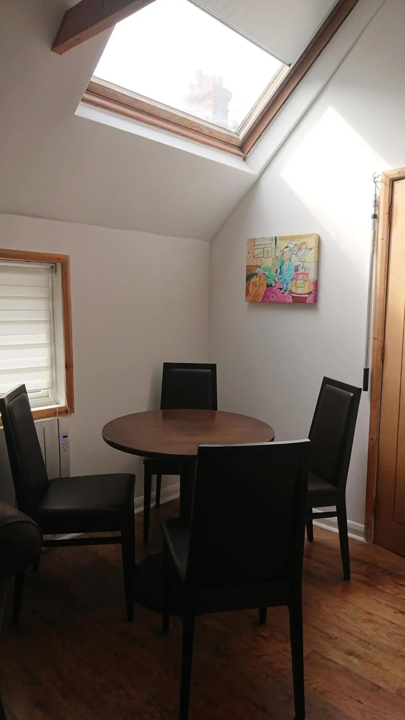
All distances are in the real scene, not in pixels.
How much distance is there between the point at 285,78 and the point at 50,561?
293 cm

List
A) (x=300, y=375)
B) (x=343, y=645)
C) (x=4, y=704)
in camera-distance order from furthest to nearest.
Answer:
1. (x=300, y=375)
2. (x=343, y=645)
3. (x=4, y=704)

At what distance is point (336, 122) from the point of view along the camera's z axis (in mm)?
2936

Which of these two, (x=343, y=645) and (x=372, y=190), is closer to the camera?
(x=343, y=645)

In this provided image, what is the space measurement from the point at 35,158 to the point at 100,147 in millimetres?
324

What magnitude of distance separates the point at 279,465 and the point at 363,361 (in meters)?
1.48

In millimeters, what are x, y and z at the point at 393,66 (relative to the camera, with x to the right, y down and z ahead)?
(970, -1492, 2676)

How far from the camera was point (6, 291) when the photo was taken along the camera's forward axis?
2.68m

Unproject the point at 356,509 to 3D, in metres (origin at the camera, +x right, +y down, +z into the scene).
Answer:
(0.88, 0.86, 3.01)

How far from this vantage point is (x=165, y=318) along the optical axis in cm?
343

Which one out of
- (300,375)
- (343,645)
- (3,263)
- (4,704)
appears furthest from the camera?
(300,375)

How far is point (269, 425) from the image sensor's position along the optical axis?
318cm

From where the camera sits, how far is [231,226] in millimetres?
3537

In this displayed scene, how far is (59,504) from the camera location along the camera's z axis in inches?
87.4

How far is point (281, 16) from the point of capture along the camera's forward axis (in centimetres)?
264

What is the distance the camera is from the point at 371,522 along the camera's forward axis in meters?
2.93

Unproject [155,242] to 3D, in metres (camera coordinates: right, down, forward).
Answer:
(-0.29, -0.74, 3.30)

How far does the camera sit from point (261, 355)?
3.42 meters

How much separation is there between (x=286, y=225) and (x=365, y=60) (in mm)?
945

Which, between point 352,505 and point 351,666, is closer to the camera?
point 351,666

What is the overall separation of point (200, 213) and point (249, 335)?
2.76 feet

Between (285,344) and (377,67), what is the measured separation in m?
1.58
